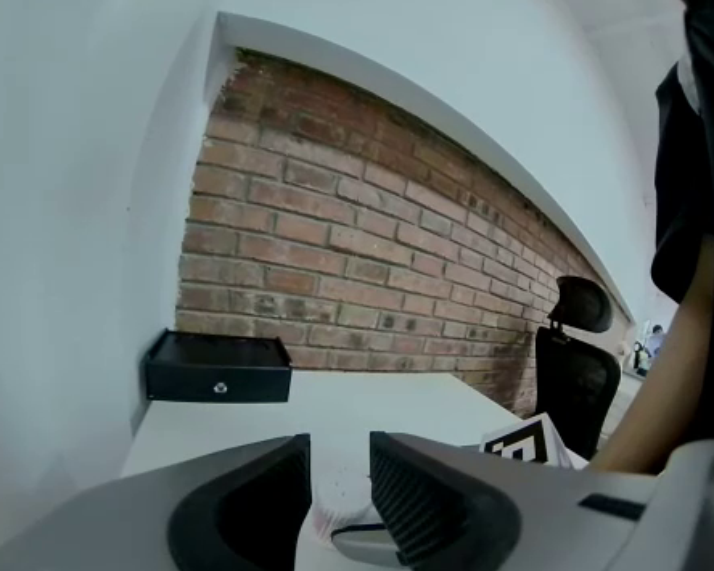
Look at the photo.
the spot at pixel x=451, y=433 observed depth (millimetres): 418
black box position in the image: x=219, y=367
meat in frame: Nope
